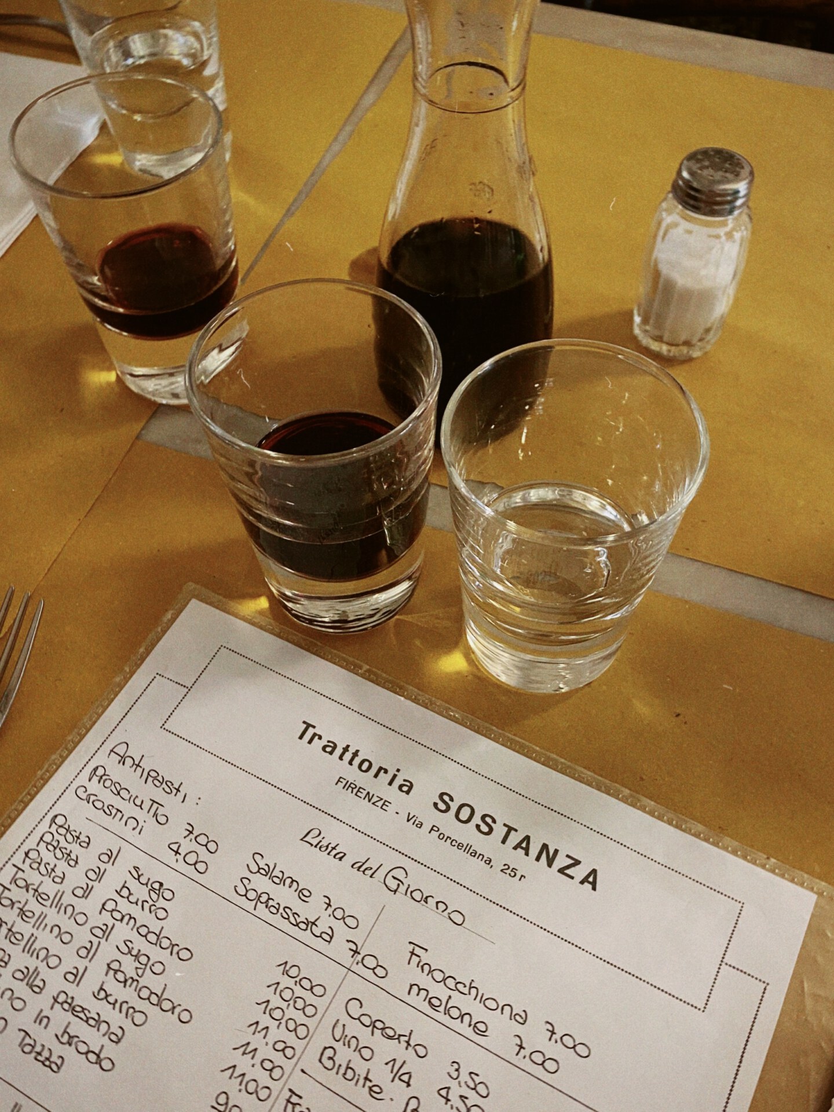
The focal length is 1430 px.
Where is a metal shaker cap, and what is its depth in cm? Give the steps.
Location: (713, 181)
Opposite edges: (672, 186), (752, 178)
Apparent span = sqrt((752 - 672)^2 + (186 - 178)^2) = 80 px
Real span ≈ 2.8 cm
Distance = focal length * real span / apparent span = 1430 * 2.8 / 80 = 50.0 cm
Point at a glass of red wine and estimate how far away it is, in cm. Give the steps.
Location: (322, 442)
Opposite edges: (296, 281), (356, 628)
Apparent span = sqrt((356 - 296)^2 + (628 - 281)^2) = 352 px
Real span ≈ 11.3 cm
Distance = focal length * real span / apparent span = 1430 * 11.3 / 352 = 45.9 cm
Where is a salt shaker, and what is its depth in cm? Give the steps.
Location: (694, 253)
Opposite edges: (667, 356), (723, 147)
Apparent span = sqrt((723 - 667)^2 + (356 - 147)^2) = 216 px
Real span ≈ 7.9 cm
Distance = focal length * real span / apparent span = 1430 * 7.9 / 216 = 52.3 cm
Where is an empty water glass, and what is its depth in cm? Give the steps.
Location: (565, 503)
Opposite edges: (528, 690), (595, 343)
Apparent span = sqrt((595 - 528)^2 + (690 - 343)^2) = 353 px
Real span ≈ 11.3 cm
Distance = focal length * real span / apparent span = 1430 * 11.3 / 353 = 45.8 cm
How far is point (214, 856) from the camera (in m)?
0.426
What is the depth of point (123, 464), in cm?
51.7
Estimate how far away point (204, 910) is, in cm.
41.7
